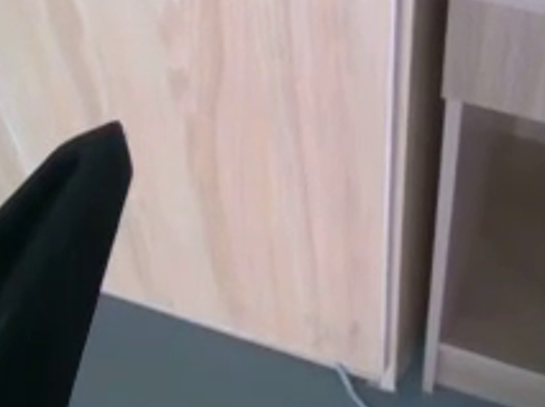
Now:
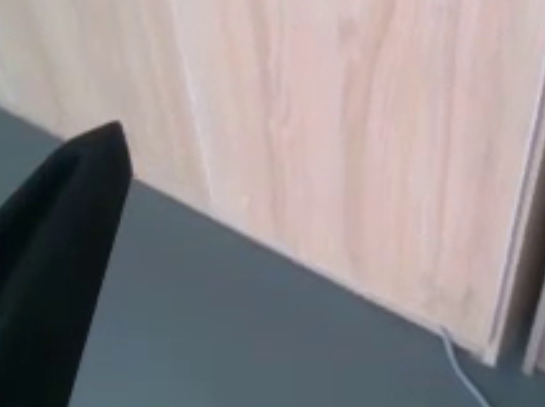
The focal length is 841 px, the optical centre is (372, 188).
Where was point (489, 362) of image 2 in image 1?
[388, 387]
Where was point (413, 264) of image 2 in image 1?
[293, 306]
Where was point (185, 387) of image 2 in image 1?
out of view
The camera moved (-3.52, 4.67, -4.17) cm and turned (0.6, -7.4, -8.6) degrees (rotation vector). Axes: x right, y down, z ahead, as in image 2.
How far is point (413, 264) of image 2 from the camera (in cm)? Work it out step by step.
Same point in image 1: (293, 306)
Lens distortion: small
Corrected for the turn = (293, 306) rotated by (-0.6, 7.4, 8.6) degrees = (384, 309)
Disparity in y = 309 - 264 = 45 px
Pixels from centre = 309 - 188 = 121 px
Depth = (focal length · move down - pixels from centre · move ahead) / disparity = (841 · 4.67 - 121 · (-4.17)) / 45 = (3927.47 - (-504.57)) / 45 = 4432.04 / 45 = 98.5 cm
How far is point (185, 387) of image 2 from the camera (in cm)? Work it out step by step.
Same point in image 1: out of view, so can't triangulate
Depth by eye ≈ 107.5 cm
